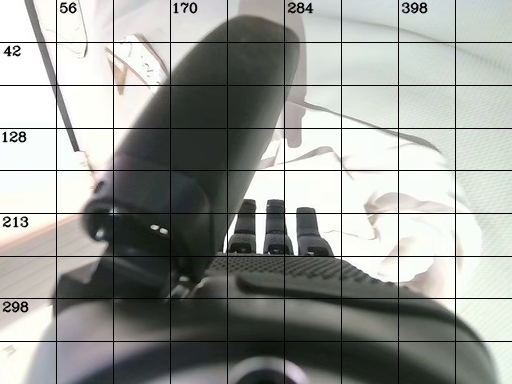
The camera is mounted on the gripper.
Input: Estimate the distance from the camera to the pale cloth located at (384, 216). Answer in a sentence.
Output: The pale cloth located at (384, 216) lies at roughly 286 mm from the camera.
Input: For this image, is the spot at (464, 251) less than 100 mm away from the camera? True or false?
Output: false
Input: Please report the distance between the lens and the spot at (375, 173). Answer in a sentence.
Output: Looking through the camera, the spot at (375, 173) is about 288 mm away.
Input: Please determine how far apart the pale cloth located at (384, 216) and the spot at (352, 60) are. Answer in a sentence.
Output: The distance separating the pale cloth located at (384, 216) and the spot at (352, 60) is roughly 189 mm.
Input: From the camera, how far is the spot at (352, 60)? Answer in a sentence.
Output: The spot at (352, 60) has a depth from the camera of 290 mm.
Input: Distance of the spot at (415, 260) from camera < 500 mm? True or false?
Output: true
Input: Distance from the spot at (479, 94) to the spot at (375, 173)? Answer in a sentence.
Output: The distance from the spot at (375, 173) to the spot at (479, 94) is 116 mm.
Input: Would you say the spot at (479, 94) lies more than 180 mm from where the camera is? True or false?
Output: true
